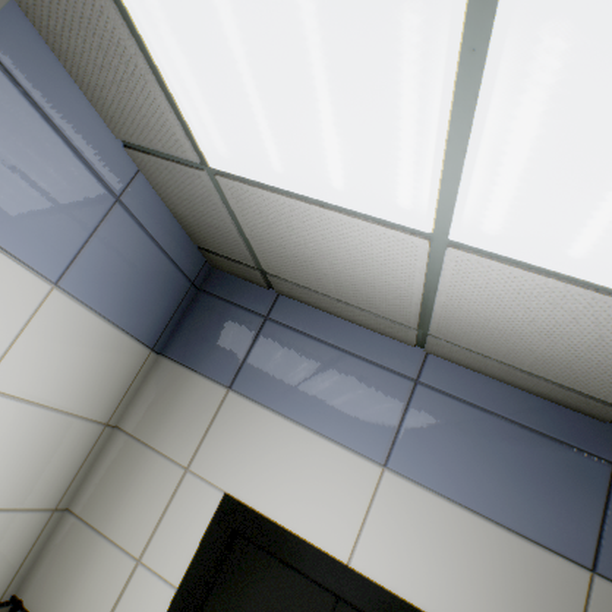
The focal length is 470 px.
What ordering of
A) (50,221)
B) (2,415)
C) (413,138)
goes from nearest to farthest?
(413,138) → (50,221) → (2,415)

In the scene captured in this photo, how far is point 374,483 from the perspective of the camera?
8.60ft

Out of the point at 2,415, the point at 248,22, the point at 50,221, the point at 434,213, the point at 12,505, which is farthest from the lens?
the point at 12,505

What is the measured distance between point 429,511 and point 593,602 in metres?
0.75

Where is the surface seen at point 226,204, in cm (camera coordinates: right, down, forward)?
(-39, -50, 221)

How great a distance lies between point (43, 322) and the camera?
2.10 metres

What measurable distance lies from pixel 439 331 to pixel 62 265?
184 cm

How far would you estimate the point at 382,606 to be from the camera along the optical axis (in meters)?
2.40

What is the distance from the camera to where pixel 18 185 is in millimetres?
1718

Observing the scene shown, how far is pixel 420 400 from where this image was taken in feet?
8.98

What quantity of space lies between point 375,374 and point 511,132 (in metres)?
1.92

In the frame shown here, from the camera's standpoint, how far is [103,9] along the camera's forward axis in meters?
1.29

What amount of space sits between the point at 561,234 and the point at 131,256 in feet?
6.60

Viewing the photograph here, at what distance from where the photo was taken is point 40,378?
2224 millimetres

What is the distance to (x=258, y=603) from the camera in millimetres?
2601

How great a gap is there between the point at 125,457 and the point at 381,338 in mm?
1688

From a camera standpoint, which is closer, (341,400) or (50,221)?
(50,221)

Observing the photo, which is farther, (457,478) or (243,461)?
(243,461)

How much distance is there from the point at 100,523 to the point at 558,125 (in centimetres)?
293

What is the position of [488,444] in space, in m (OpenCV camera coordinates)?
(0.95, 0.71, 2.61)

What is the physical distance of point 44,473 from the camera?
2.52 metres

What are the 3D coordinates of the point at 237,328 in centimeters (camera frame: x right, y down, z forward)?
(-45, 13, 307)

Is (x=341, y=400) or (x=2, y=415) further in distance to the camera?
(x=341, y=400)
